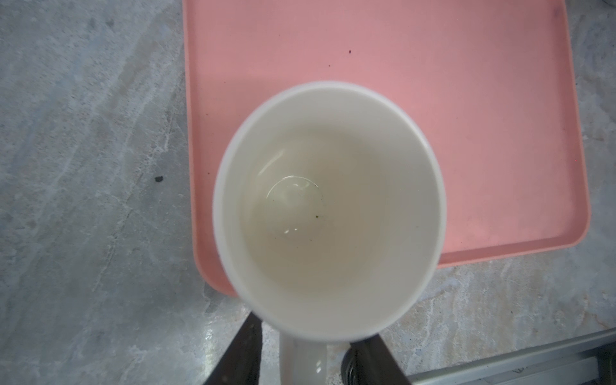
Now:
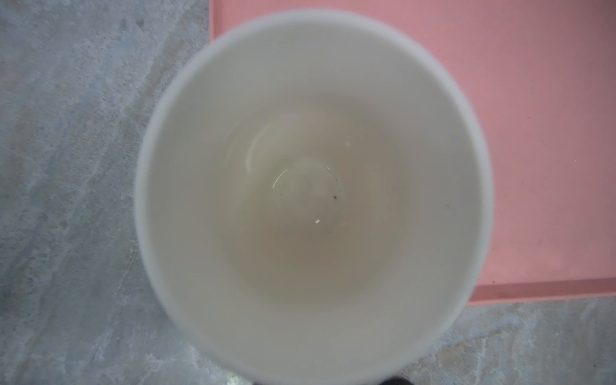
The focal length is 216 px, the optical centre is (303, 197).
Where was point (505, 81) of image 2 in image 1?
[439, 88]
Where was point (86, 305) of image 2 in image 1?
[61, 305]
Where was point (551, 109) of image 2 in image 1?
[473, 112]
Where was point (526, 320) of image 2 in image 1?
[462, 281]
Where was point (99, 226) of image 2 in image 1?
[72, 224]
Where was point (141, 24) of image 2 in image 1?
[110, 24]
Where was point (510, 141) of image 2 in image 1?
[445, 137]
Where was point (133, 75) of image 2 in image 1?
[105, 74]
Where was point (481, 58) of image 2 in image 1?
[420, 69]
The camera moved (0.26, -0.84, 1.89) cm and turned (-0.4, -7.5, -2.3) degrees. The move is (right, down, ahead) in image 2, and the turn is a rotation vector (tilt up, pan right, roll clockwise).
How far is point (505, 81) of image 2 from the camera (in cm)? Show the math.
Same point in image 1: (439, 88)
Lens distortion: small, but non-square pixels can throw off triangulation
Estimated depth ≈ 16.8 cm
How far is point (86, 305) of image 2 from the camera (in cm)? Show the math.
Same point in image 1: (61, 305)
Lens distortion: small, but non-square pixels can throw off triangulation
Estimated depth ≈ 14.6 cm
